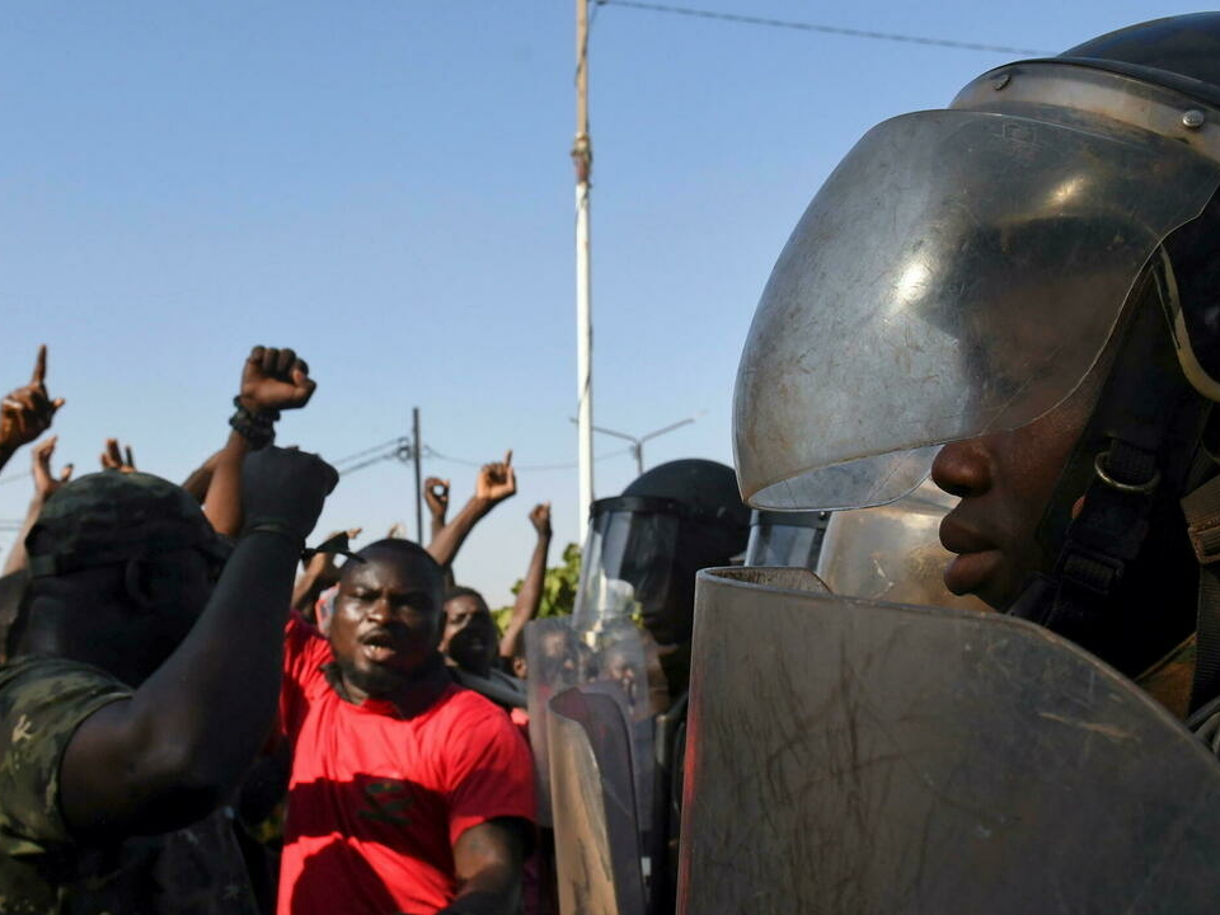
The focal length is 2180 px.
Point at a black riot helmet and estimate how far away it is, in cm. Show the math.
Position in the image: (660, 550)
Endpoints: (597, 629), (712, 461)
Apparent size = √((712 - 597)² + (629 - 461)²) = 204 px
Actual size ≈ 26.4 cm
Distance = focal length × actual size / apparent size = 2180 × 26.4 / 204 = 282.1 cm
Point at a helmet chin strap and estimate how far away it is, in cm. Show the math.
Position in the image: (1130, 493)
Endpoints: (1159, 253), (1191, 705)
Apparent size = √((1191 - 1159)² + (705 - 253)²) = 453 px
Actual size ≈ 24.8 cm
Distance = focal length × actual size / apparent size = 2180 × 24.8 / 453 = 119.3 cm
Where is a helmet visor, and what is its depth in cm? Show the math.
Position in the image: (953, 287)
Endpoints: (738, 468), (1197, 111)
Apparent size = √((1197 - 738)² + (468 - 111)²) = 581 px
Actual size ≈ 32.0 cm
Distance = focal length × actual size / apparent size = 2180 × 32.0 / 581 = 120.1 cm
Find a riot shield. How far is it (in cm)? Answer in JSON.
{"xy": [946, 769], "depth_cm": 96.8}
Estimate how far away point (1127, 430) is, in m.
1.186
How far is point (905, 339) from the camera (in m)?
1.200
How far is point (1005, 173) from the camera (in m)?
1.191
